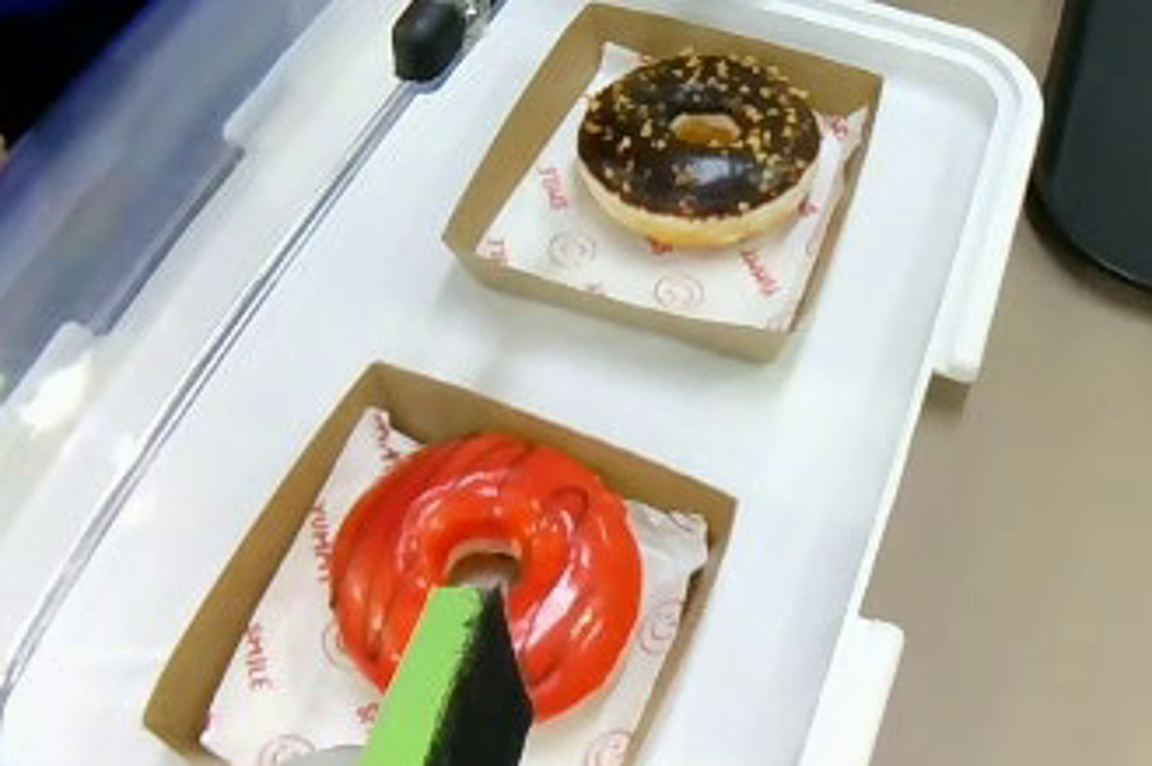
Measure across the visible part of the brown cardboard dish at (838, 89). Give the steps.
Physical size ≈ 13.8 cm
Opposite edges: (502, 128), (842, 224)
Size in the image = √((842 − 502)² + (224 − 128)²) = 353 px
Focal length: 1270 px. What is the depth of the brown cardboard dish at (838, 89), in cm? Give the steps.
Depth = focal length × physical size ÷ size in the image = 1270 × 13.8 ÷ 353 = 49.6 cm
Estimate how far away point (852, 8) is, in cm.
55.7
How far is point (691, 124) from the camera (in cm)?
49.3
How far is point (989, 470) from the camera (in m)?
0.43
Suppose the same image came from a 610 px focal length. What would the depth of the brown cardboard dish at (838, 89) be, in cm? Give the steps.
Depth = focal length × physical size ÷ size in the image = 610 × 13.8 ÷ 353 = 23.8 cm
